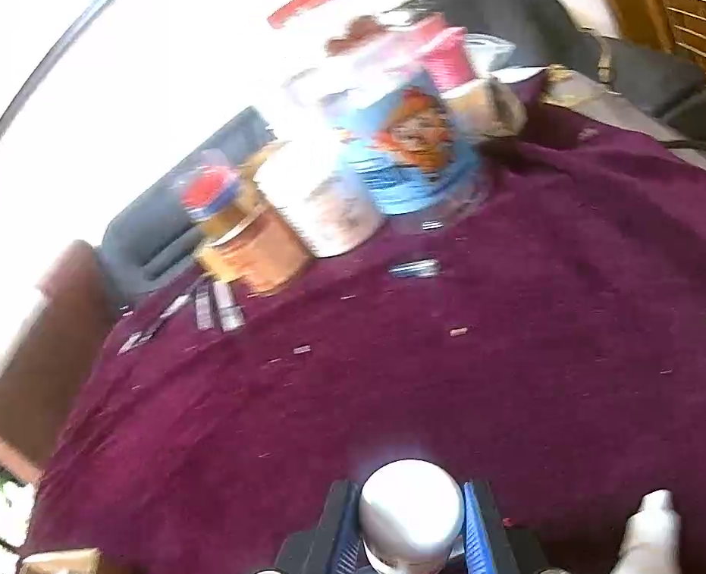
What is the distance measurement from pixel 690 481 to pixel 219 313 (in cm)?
49.5

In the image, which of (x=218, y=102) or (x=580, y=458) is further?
(x=218, y=102)

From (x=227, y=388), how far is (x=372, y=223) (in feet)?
0.675

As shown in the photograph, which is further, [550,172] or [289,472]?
[550,172]

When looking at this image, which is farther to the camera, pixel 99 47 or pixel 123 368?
pixel 99 47

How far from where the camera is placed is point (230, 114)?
1.600 metres

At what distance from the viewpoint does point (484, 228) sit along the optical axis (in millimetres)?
352

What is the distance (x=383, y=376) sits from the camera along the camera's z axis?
0.986 feet

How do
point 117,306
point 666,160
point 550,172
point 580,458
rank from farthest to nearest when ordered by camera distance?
point 117,306, point 550,172, point 666,160, point 580,458

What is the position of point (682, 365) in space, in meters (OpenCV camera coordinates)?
(0.158, 0.031, 0.182)

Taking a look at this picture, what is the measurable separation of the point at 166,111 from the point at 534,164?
1.591m

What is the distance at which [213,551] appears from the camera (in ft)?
0.887

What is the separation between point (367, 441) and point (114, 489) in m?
0.322

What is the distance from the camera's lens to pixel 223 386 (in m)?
0.417

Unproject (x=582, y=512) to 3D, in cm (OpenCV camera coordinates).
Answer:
(9.7, 9.3, 16.4)

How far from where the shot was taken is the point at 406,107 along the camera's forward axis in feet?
1.104

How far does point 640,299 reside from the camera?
22.4 cm

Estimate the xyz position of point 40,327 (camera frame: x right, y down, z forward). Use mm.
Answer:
(-1143, 86, 1429)

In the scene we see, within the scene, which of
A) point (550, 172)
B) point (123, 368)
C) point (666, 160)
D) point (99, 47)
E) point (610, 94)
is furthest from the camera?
point (99, 47)

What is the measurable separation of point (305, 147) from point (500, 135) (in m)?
0.183

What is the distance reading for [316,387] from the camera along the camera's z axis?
1.096ft

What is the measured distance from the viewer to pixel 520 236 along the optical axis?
0.321 meters

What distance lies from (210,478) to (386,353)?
0.168m
